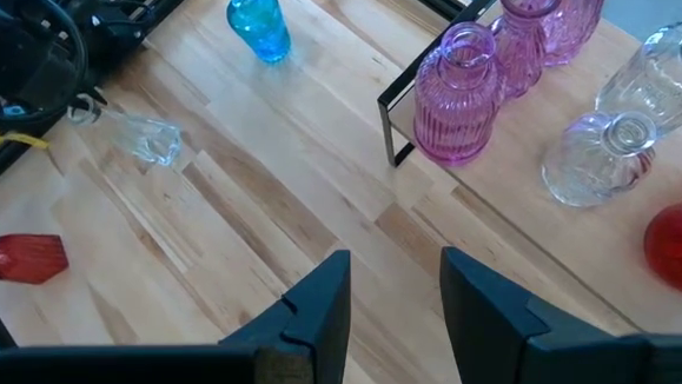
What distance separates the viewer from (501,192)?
0.311 meters

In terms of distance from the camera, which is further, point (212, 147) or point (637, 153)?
point (212, 147)

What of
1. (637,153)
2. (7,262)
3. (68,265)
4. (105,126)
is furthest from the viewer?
(105,126)

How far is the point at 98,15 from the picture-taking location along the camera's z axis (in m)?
0.569

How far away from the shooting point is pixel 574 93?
12.48 inches

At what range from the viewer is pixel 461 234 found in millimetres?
450

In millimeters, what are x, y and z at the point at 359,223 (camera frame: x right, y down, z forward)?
(24, 39, 478)

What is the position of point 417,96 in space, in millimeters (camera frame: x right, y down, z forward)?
(52, -64, 256)

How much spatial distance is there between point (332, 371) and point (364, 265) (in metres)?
0.395

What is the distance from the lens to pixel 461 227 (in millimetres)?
452

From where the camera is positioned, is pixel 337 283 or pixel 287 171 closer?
pixel 337 283

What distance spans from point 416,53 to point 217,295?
16.31 inches

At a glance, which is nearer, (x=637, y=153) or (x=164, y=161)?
(x=637, y=153)

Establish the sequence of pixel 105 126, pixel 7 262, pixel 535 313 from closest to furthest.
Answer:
pixel 535 313, pixel 7 262, pixel 105 126

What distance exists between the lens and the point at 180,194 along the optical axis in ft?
1.761

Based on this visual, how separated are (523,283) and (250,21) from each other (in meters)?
0.456

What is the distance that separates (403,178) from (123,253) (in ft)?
1.289

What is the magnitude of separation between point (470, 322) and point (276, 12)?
497mm

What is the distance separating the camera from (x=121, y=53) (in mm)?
600

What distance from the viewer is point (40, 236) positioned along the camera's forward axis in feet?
1.734

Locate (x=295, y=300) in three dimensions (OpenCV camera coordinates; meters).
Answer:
(-0.009, 0.021, 0.073)

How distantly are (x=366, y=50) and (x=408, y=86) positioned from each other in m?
0.245

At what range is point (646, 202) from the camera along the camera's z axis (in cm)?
28.6
